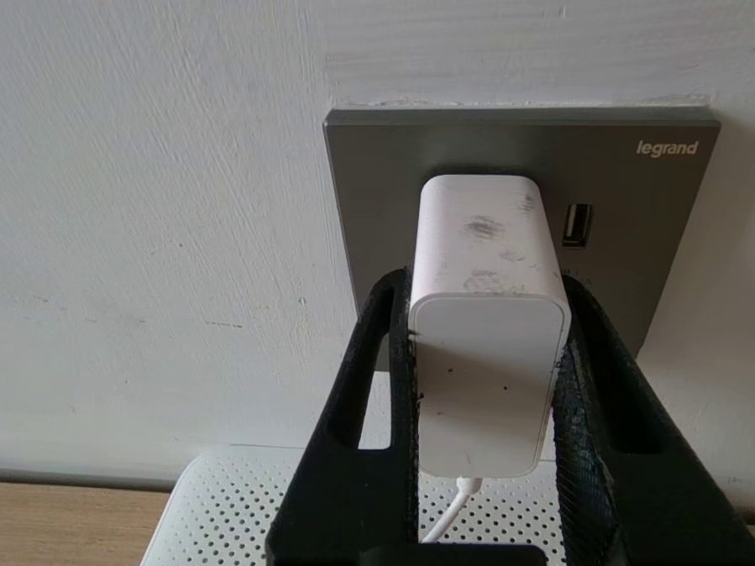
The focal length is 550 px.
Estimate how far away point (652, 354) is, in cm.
18.2
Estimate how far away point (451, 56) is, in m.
0.120
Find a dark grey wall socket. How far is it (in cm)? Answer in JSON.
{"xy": [611, 160], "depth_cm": 12.4}
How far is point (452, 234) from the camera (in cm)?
11.3
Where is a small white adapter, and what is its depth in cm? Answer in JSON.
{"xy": [488, 305], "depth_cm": 10.1}
